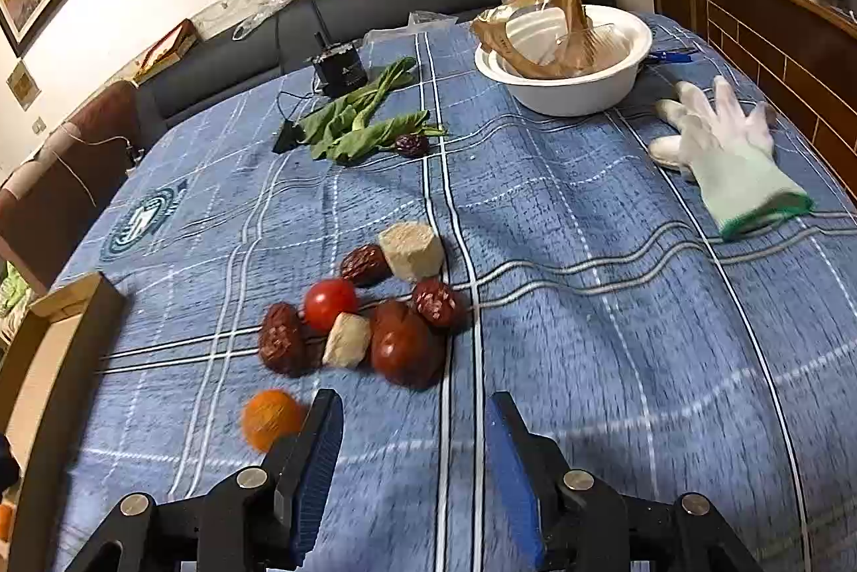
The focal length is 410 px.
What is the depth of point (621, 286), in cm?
18.2
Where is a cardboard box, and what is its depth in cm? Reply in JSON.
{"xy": [87, 323], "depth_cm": 27.2}
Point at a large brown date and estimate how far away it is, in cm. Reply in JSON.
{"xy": [282, 350], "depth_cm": 19.8}
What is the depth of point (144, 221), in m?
0.428
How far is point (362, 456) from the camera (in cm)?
16.8
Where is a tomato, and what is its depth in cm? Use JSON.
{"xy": [334, 296], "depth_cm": 20.6}
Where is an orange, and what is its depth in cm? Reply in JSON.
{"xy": [271, 416], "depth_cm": 17.1}
